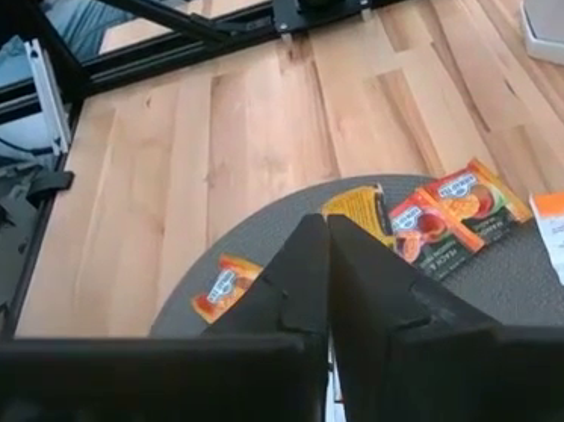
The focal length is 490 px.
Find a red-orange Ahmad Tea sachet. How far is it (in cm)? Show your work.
Pixel: (239, 273)
Endpoints: (200, 315), (244, 259)
Span in the image = sqrt((244 - 200)^2 + (315 - 259)^2) = 71 px
True span ≈ 6.0 cm
Distance = focal length * true span / span in the image = 490 * 6.0 / 71 = 41.4 cm
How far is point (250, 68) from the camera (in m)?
0.63
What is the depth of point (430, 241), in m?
0.39
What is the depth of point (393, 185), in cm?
44.5
